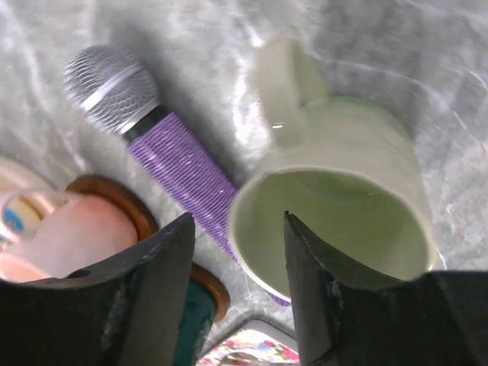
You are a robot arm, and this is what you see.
To widen the gap between the pink mug at (87,230) and the pale green mug at (341,169) by nudging only the pale green mug at (341,169), which side of the pale green mug at (341,169) do you touch, right or left, in the camera's view?

left

Plotting raw top-origin pixel (x, y) centers on a standard y-up chart, which point sits nearer the chart's bottom, the pink mug at (87,230) or the pale green mug at (341,169)?

the pale green mug

Which fits the blank to make this false, closer to or farther from: 'the pink mug at (87,230) is ___ the camera than the pale green mug at (341,169)'?

closer to

In the camera image, if the gripper moves a little to the right, is it moving away from or toward the pink mug at (87,230)?

away from

